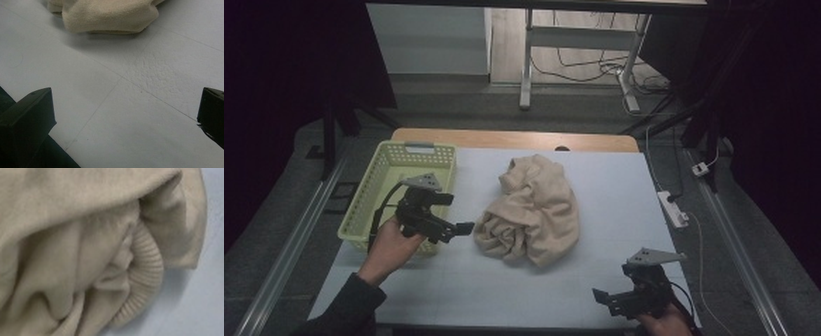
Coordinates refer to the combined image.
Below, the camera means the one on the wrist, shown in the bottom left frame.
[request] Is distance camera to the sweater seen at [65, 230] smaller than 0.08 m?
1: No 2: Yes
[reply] 1
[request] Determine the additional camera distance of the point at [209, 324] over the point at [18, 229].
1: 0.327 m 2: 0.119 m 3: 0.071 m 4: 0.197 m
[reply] 2
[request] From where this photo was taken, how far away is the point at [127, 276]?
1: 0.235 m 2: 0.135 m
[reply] 1
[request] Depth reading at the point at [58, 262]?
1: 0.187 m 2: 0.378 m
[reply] 1
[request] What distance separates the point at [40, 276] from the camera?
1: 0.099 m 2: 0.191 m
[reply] 2
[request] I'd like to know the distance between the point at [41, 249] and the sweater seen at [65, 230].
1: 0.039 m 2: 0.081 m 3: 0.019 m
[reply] 3
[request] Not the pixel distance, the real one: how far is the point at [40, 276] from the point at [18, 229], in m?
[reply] 0.031 m
